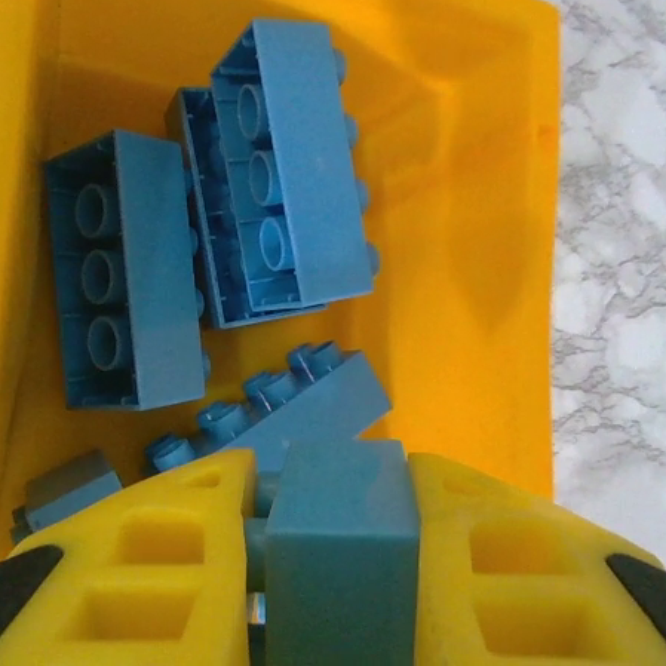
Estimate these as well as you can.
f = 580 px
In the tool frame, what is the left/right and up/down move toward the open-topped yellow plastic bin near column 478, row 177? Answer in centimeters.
right: 3.6 centimetres, up: 2.9 centimetres

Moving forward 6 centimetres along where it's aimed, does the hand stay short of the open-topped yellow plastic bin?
yes

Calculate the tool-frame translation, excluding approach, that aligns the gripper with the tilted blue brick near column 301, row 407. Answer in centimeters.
left: 0.8 centimetres, down: 2.2 centimetres

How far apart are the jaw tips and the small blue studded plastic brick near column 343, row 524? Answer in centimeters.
3.0 centimetres

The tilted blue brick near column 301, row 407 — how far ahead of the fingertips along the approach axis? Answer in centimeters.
4.8 centimetres

